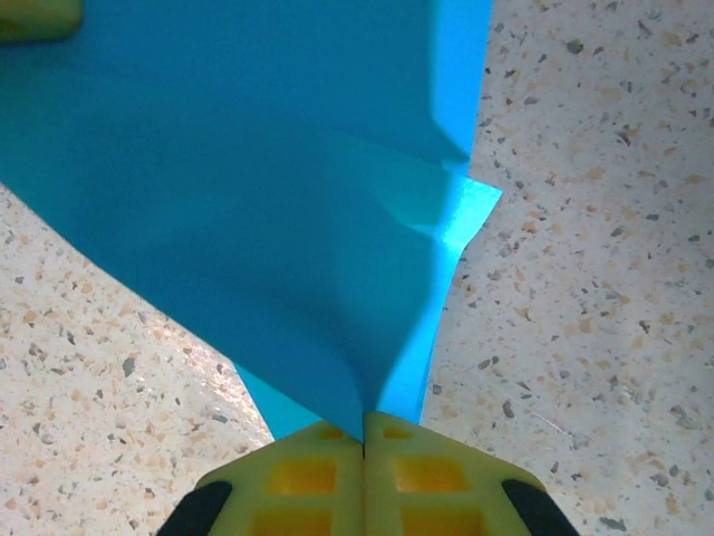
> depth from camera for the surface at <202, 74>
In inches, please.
4.4 inches
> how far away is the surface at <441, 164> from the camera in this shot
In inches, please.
4.1 inches
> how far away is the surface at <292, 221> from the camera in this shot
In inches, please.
4.2 inches
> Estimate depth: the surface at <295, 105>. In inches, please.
4.3 inches
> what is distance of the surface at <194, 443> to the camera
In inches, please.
4.4 inches
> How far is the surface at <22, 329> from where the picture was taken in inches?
4.7 inches
